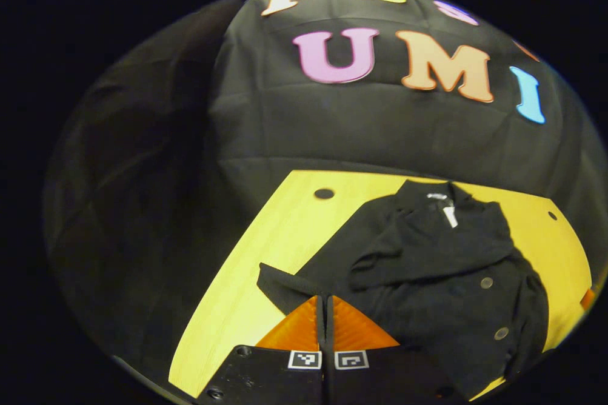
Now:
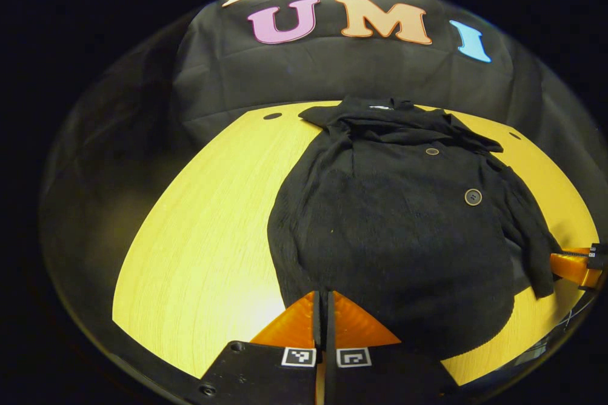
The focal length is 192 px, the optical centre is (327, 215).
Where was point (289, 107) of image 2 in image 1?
[341, 179]
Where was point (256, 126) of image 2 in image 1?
[307, 208]
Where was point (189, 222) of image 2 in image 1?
hidden
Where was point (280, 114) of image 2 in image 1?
[333, 191]
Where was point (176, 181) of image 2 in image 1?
[218, 280]
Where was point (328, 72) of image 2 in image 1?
[382, 131]
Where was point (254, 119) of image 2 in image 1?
[302, 190]
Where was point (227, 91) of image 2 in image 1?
[268, 135]
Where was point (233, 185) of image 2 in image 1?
hidden
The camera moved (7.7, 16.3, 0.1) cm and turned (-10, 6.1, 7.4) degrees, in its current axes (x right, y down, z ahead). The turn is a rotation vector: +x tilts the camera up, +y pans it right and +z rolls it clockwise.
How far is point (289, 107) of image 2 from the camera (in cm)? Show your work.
Match in image 1: (341, 179)
Lens distortion: too large to triangulate
Estimated depth ≈ 48.2 cm
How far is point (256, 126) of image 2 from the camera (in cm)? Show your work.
Match in image 1: (307, 208)
Lens distortion: too large to triangulate
Estimated depth ≈ 39.1 cm
